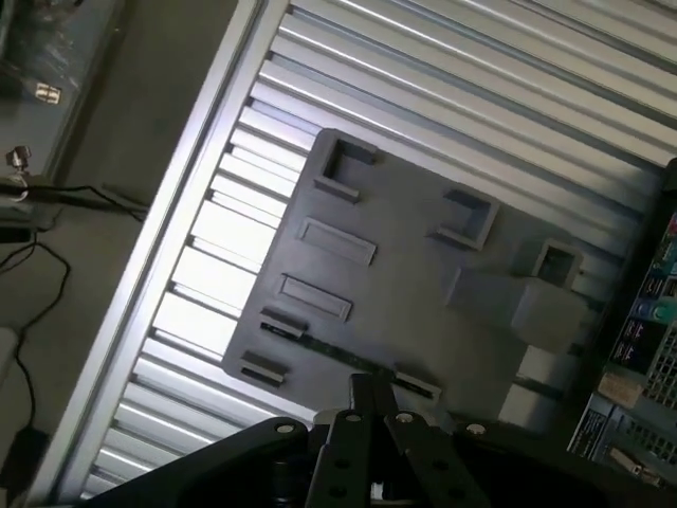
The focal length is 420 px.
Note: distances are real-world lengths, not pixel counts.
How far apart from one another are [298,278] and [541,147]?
0.719 feet

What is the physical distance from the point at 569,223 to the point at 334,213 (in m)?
0.188

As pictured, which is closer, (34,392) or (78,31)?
(78,31)

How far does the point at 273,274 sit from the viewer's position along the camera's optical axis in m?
0.323

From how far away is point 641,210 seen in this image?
33.1 cm

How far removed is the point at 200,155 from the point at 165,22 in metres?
1.046

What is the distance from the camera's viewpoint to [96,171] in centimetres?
114.2

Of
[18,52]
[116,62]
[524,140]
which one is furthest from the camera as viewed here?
[116,62]

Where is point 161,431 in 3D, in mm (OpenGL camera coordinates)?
(-141, -138, -331)

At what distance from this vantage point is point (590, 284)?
33.2cm

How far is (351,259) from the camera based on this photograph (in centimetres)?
31.6

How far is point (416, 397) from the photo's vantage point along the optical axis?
30.9 centimetres

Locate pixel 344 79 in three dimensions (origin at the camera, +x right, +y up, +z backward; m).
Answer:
(0.005, 0.143, -0.331)

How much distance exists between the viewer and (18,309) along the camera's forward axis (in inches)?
45.83

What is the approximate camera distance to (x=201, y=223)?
330mm

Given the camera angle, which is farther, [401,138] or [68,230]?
[68,230]

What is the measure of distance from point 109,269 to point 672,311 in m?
1.235

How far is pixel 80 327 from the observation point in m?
1.162

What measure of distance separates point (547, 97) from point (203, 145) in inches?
11.00

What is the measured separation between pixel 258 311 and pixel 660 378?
278 millimetres

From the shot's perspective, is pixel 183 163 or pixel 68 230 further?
pixel 68 230

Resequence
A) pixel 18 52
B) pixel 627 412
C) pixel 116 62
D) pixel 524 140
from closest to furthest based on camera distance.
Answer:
pixel 627 412
pixel 524 140
pixel 18 52
pixel 116 62

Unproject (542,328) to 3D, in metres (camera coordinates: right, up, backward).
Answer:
(0.092, -0.031, -0.187)
